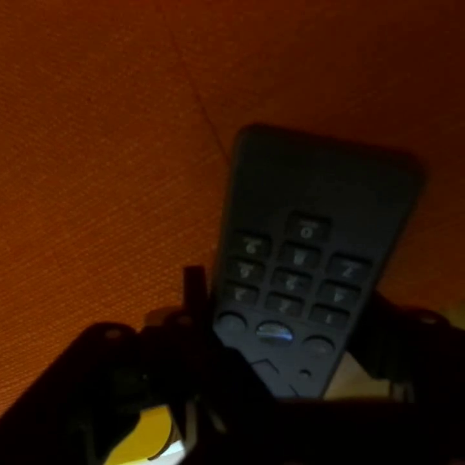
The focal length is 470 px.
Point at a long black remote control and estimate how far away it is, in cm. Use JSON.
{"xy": [323, 192], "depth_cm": 12.0}
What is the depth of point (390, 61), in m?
0.165
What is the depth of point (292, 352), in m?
0.151
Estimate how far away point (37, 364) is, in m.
0.241
